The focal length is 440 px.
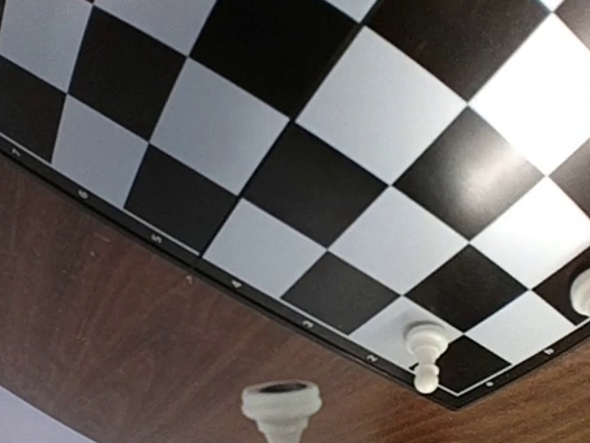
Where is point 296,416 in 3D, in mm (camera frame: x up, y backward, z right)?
(-37, -78, 0)

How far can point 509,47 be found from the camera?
0.089 metres

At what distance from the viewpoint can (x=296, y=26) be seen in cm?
9.7

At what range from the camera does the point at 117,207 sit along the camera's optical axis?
146mm

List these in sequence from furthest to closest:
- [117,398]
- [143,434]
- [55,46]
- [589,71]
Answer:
[143,434] → [117,398] → [55,46] → [589,71]

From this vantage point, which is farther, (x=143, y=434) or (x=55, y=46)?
(x=143, y=434)

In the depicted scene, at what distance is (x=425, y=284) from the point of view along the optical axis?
0.140m

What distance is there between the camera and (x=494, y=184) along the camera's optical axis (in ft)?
0.369

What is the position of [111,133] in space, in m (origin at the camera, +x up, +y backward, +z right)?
(0.028, -0.126, -0.057)

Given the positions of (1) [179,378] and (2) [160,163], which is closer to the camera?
(2) [160,163]

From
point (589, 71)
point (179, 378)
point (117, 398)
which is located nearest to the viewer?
point (589, 71)

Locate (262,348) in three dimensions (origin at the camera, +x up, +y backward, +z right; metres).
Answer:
(-0.062, -0.209, -0.016)

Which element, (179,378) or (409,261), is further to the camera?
(179,378)

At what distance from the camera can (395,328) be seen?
0.157m

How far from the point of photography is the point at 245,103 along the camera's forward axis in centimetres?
11.3

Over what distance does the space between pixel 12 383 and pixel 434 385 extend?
39.6 cm

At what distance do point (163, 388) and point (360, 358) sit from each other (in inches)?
6.01

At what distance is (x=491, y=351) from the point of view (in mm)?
155

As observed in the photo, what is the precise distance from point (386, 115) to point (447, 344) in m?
0.095

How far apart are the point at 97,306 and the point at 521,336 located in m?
0.206

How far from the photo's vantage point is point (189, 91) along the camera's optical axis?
0.113 metres

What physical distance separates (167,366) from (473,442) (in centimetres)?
19.7

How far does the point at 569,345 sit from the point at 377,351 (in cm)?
7.9
